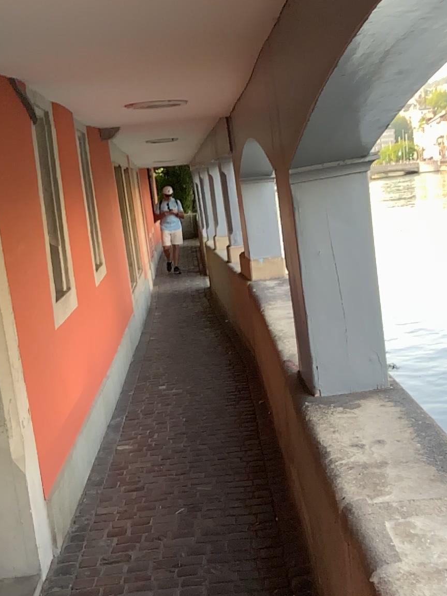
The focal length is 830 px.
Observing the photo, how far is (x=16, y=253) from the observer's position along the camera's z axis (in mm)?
3499

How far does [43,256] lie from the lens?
3.94 meters

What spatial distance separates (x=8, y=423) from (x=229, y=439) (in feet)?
6.16

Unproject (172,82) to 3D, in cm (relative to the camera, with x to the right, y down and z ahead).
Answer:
(-24, -102, 404)

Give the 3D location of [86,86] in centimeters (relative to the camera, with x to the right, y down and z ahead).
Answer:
(-66, -102, 415)

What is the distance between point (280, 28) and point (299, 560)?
6.35 ft

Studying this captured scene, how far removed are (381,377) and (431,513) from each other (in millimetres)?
1194

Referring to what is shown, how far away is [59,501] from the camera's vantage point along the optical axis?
3.97 m

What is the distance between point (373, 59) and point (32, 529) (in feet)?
7.56

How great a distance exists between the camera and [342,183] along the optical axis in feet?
9.96

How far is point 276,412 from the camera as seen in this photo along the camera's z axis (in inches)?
172

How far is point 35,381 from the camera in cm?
352

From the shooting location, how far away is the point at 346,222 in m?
3.05

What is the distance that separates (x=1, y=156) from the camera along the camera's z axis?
344 centimetres

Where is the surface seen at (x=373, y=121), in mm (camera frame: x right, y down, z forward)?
(446, -522, 2489)

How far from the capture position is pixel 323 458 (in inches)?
99.2
